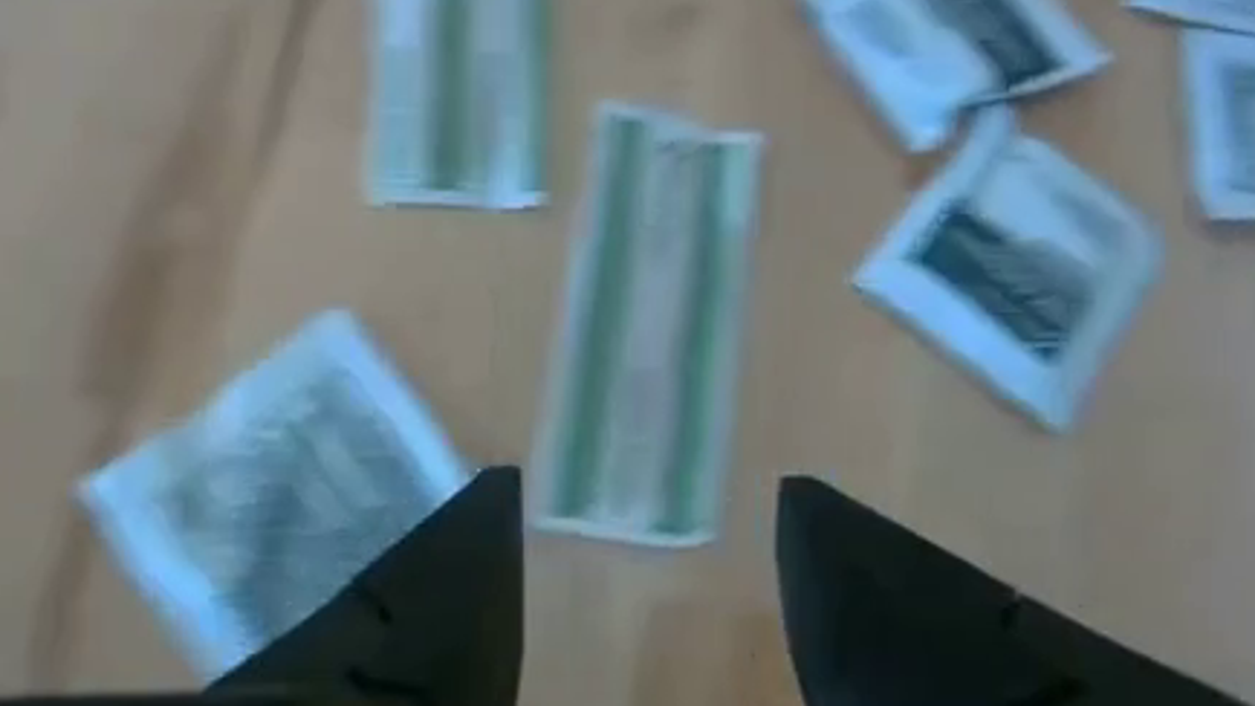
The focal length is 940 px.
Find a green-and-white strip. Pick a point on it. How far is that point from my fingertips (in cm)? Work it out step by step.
Where the fingertips would meet: at (664, 513), depth ≈ 11.0 cm
Green-and-white strip: at (652, 319), depth ≈ 18.8 cm
Ahead = object depth - fingertip depth = 18.8 - 11.0 = 7.8 cm
Right of the fingertips ≈ 0.5 cm
Down from the fingertips ≈ -2.5 cm
Straight-line distance = √(ahead² + right² + down²) = √(7.8² + 0.5² + (-2.5)²) = 8.2 cm
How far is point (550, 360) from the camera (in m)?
0.183
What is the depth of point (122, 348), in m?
0.172
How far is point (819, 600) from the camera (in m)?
0.090
